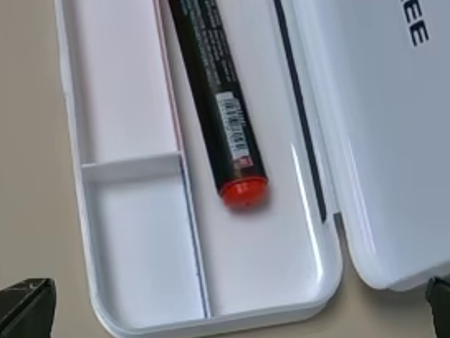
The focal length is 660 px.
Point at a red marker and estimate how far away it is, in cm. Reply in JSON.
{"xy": [242, 183], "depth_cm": 22.2}
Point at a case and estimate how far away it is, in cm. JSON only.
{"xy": [419, 106], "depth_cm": 19.1}
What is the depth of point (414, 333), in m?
0.230
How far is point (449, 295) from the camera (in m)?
0.116
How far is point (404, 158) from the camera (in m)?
0.198
